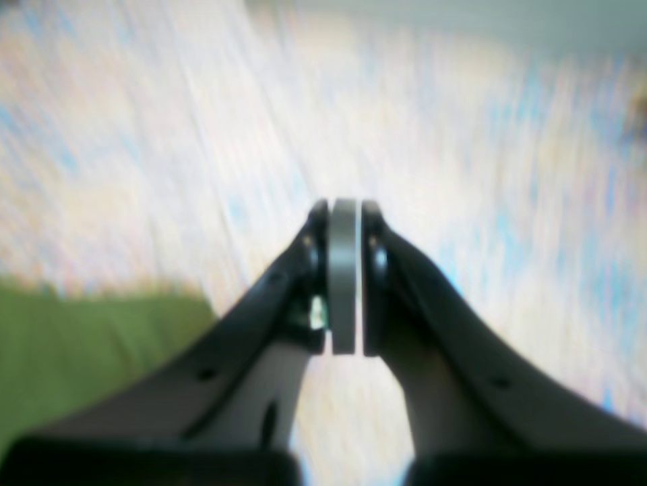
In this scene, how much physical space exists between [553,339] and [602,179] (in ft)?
0.75

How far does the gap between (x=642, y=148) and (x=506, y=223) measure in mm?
229

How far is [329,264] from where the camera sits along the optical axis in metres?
0.10

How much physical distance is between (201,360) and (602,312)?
15.69 inches

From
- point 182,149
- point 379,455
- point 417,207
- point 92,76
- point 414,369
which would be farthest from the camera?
point 92,76

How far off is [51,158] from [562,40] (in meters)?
0.71

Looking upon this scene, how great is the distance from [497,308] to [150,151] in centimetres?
46.1

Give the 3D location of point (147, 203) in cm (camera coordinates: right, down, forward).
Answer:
(-20.6, -4.6, 45.2)

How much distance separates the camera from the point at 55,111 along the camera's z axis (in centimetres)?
55.6

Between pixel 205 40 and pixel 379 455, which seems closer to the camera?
pixel 379 455

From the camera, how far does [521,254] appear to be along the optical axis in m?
0.38

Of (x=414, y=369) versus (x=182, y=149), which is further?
(x=182, y=149)

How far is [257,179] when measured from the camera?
0.46 meters

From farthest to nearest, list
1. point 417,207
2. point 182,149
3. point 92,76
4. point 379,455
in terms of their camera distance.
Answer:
point 92,76
point 182,149
point 417,207
point 379,455

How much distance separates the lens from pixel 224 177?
0.47 metres

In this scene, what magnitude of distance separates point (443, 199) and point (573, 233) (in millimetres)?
145

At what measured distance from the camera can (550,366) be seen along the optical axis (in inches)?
12.31

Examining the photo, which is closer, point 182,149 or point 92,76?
point 182,149

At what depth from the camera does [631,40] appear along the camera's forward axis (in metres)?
0.46

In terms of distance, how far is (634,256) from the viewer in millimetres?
363

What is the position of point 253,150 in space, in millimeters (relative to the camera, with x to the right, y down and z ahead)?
(-89, -120, 489)

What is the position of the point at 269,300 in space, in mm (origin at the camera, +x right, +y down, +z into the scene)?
(-11, 12, 79)

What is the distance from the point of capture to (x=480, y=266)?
371 mm
